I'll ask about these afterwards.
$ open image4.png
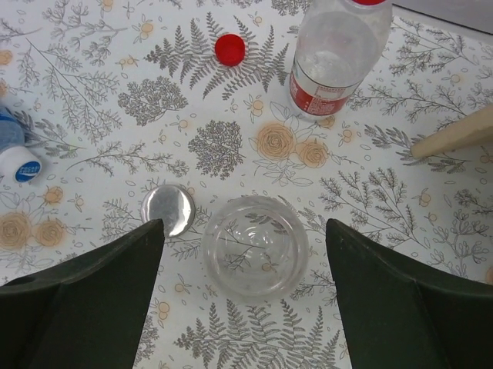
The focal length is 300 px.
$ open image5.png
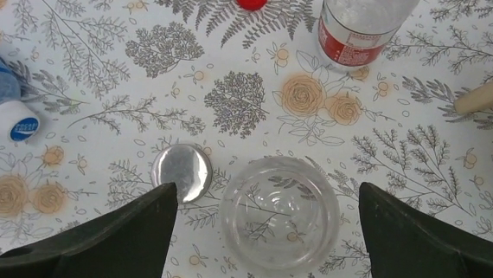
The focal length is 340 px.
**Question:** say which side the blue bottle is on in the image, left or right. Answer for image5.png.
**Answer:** Left.

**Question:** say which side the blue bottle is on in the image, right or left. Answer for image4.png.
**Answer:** Left.

